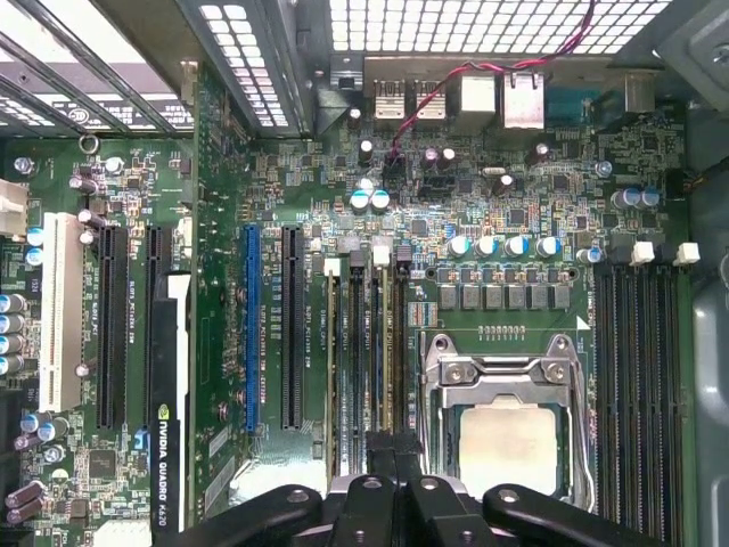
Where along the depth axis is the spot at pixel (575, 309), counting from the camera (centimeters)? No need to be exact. Around 21 cm
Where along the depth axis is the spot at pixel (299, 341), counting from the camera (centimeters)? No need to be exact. Around 20 cm
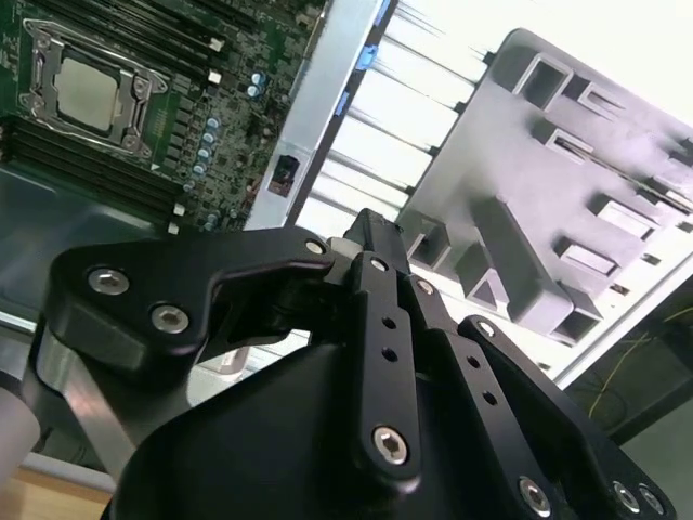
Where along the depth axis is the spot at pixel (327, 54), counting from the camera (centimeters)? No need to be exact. Around 17 cm
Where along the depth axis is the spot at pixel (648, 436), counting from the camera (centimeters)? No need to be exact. Around 171 cm
